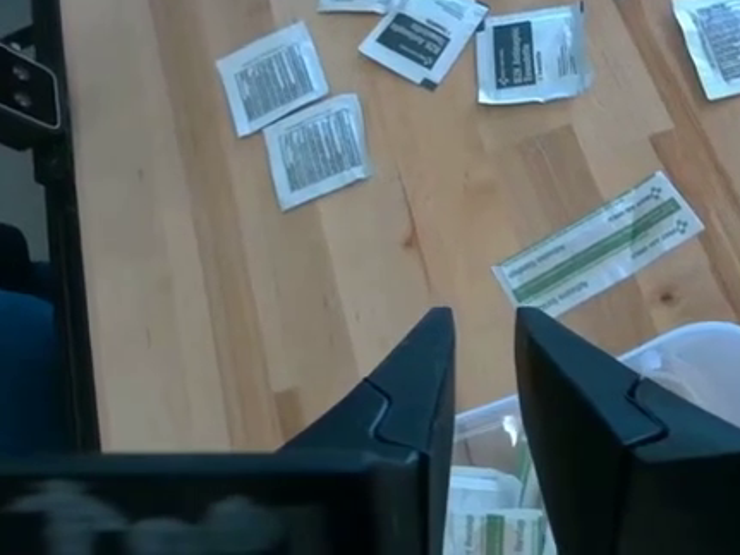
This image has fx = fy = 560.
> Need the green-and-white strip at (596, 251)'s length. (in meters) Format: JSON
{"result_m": 0.089}
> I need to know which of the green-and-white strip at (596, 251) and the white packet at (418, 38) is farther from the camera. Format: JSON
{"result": "white packet"}
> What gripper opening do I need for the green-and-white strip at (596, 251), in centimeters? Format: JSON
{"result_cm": 3.2}
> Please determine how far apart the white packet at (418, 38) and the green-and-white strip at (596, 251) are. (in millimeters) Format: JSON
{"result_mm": 147}
